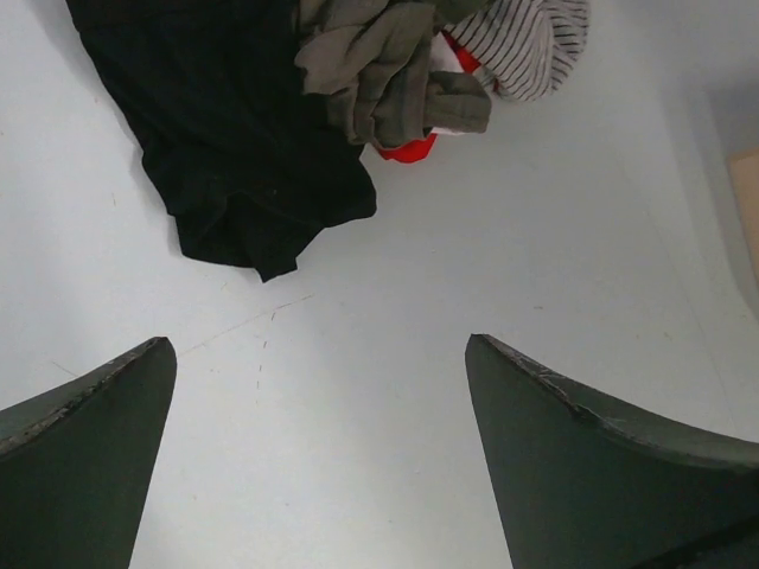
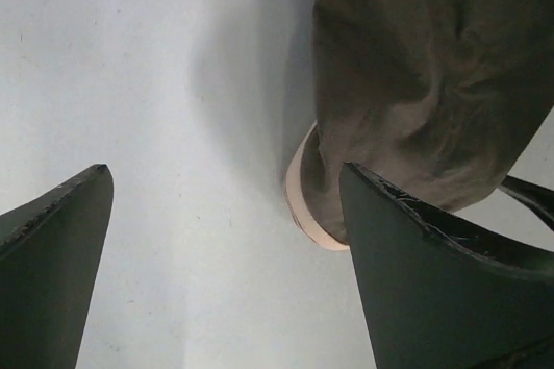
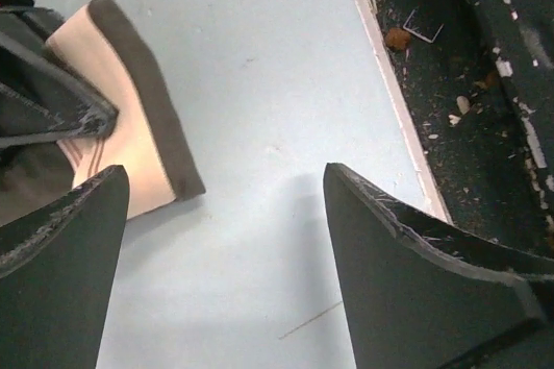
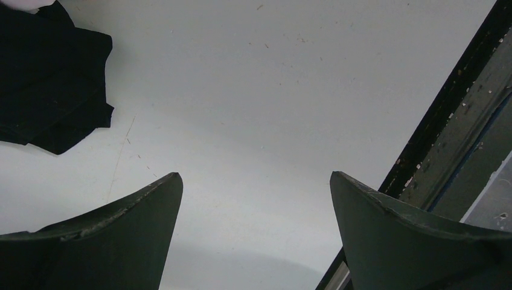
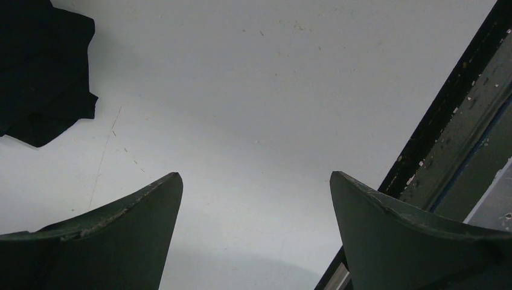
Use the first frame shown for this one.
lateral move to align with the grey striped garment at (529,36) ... right 0.131 m
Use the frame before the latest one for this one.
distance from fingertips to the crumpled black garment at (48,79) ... 0.208 m
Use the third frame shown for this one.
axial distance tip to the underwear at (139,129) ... 0.035 m
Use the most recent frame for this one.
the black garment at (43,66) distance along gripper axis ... 0.102 m
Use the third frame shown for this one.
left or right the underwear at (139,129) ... left
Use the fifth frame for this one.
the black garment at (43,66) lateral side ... left
